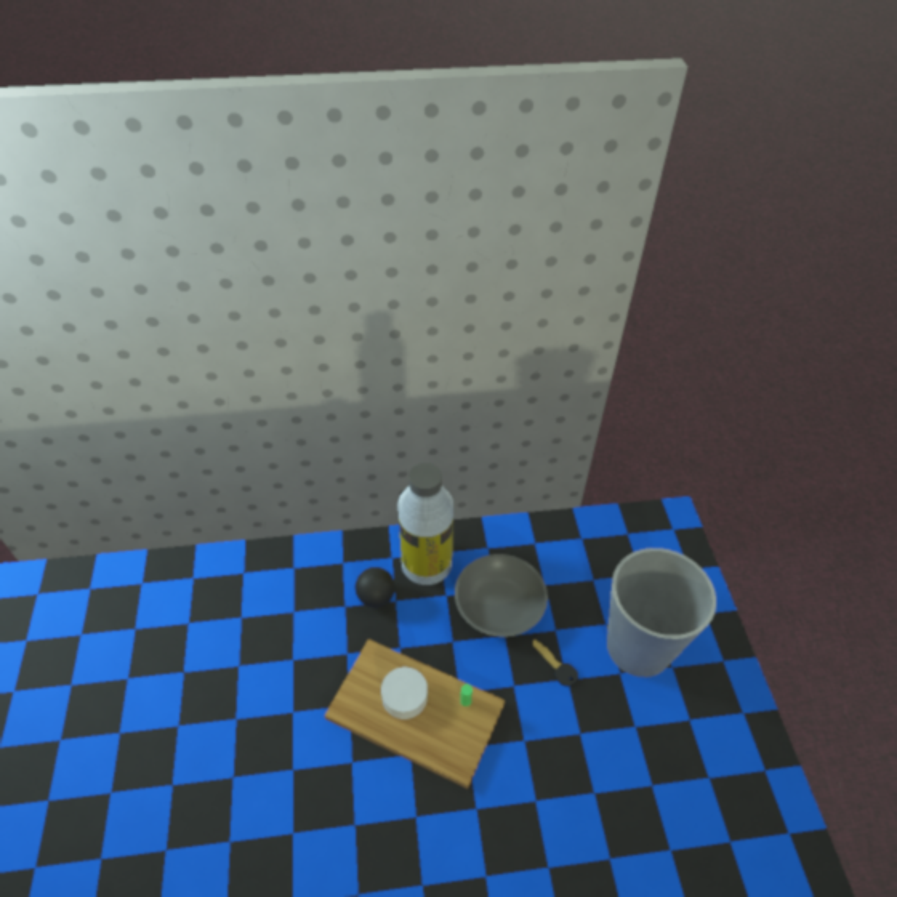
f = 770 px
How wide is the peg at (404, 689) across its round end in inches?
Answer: 1.6 inches.
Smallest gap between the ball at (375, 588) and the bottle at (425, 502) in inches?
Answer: 0.7 inches.
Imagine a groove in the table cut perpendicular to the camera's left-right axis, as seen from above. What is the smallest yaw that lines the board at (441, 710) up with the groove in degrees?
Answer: 66°.
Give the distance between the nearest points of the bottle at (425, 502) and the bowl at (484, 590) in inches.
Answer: 0.6 inches.
